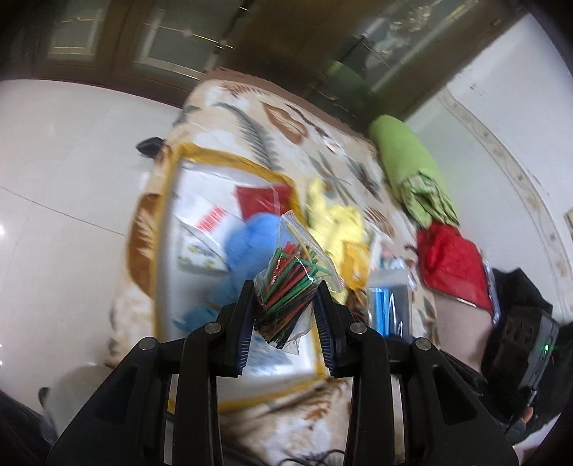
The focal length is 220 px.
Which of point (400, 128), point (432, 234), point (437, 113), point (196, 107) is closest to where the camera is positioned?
point (196, 107)

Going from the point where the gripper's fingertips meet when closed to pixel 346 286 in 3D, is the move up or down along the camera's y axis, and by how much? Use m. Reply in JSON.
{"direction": "down", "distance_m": 0.046}

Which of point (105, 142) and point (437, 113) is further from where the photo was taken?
point (437, 113)

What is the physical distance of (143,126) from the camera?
760 mm

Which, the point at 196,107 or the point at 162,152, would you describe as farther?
the point at 196,107

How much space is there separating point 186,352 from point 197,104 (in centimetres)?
47.8

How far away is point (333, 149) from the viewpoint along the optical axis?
584 mm

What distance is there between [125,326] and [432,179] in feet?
2.529

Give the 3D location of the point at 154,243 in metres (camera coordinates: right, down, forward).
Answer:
(-0.115, 0.008, 0.173)

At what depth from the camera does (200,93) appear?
41.8 cm

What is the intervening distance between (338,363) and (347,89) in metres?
1.233

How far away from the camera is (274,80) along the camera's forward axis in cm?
89.5

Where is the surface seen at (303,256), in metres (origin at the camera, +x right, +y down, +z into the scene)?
(0.010, 0.011, 0.113)

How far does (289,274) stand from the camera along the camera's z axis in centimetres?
10.8

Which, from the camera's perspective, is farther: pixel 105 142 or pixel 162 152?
pixel 105 142

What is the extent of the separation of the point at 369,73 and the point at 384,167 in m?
0.606

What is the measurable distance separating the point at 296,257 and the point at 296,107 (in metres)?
0.618

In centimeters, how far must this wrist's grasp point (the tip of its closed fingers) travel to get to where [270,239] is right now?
10.5

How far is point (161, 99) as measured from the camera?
87.5cm

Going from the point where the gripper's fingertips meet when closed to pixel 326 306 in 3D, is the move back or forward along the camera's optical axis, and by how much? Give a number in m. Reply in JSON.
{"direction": "back", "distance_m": 0.036}

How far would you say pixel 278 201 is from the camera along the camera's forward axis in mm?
305

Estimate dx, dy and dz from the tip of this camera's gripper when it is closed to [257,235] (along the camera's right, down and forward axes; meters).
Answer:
(-0.028, -0.034, 0.099)

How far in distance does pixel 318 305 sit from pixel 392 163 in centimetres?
69.2

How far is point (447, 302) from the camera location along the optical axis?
491 millimetres

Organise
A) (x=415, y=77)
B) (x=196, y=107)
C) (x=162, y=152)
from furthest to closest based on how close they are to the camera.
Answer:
(x=415, y=77) > (x=196, y=107) > (x=162, y=152)

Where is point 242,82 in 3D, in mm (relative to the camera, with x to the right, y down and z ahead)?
(-118, -433, 513)

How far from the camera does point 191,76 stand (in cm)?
82.6
